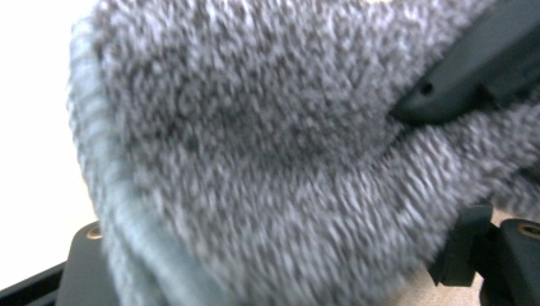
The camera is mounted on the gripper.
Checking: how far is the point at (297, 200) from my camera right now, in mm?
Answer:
The camera is 60 millimeters from the point at (297, 200).
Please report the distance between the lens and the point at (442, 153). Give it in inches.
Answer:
About 2.4 inches.
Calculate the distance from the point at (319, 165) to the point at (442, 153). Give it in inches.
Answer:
It comes to 1.1 inches.
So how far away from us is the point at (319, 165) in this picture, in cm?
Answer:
It's 6.3 centimeters away.
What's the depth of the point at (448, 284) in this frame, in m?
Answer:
The point at (448, 284) sits about 0.065 meters away.
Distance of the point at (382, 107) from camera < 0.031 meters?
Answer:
nope
